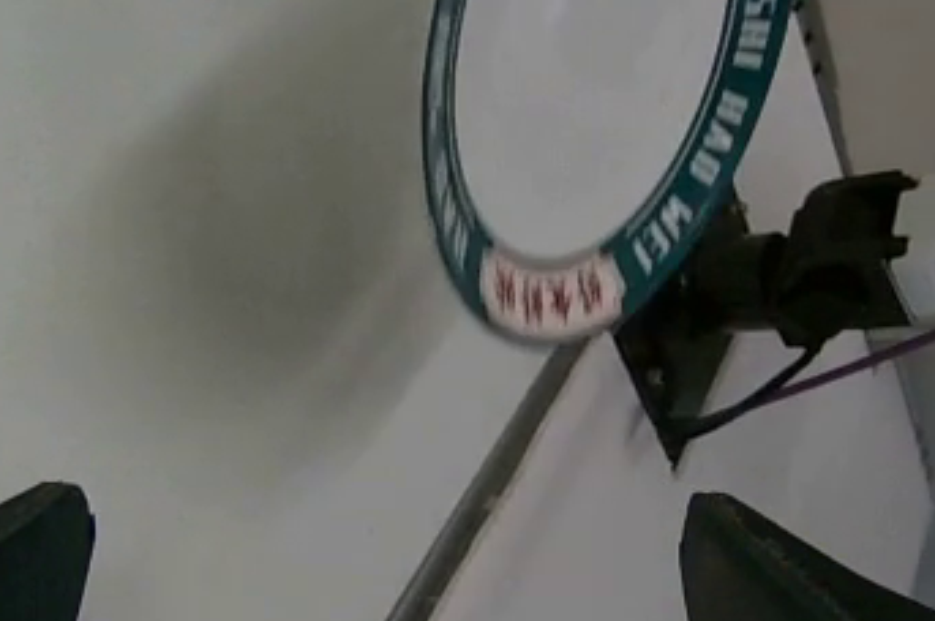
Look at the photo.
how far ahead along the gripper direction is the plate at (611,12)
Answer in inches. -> 8.0
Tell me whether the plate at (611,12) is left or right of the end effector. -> right
